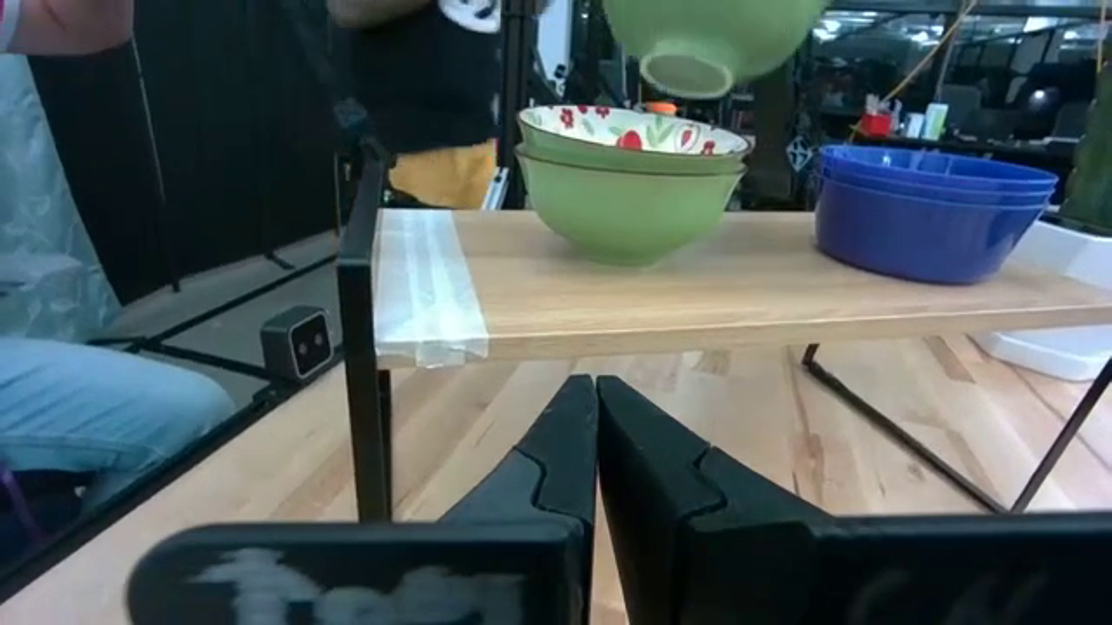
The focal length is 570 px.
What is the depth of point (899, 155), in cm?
36.1
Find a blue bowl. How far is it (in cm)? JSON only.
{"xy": [940, 207], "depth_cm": 28.5}
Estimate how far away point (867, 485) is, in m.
0.373
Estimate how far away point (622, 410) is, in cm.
9.0
